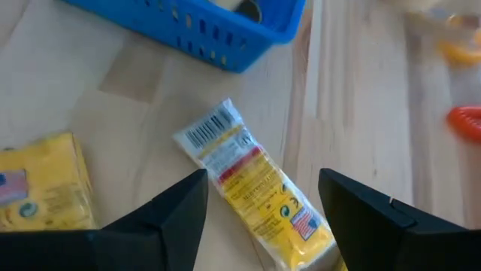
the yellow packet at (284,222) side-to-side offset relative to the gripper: right by 0.9 centimeters
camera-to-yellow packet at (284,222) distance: 12.3 centimeters
